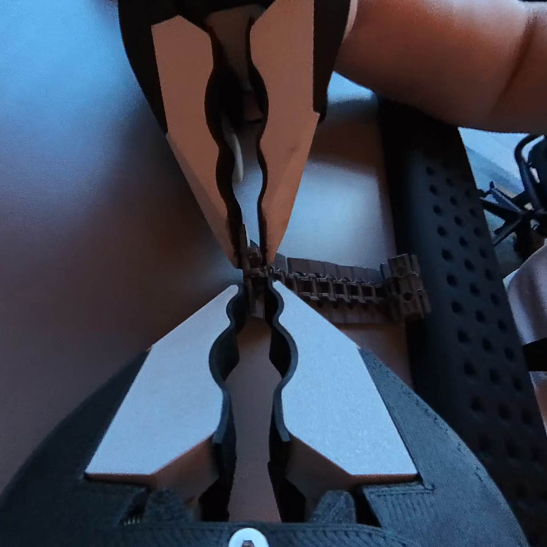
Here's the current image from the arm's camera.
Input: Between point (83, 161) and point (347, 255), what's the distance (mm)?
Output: 161
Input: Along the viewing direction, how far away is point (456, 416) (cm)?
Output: 18.2
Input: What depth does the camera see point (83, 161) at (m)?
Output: 0.166
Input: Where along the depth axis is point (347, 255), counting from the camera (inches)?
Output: 9.1
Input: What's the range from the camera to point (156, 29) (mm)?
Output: 147
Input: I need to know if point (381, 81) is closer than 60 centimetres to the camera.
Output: Yes
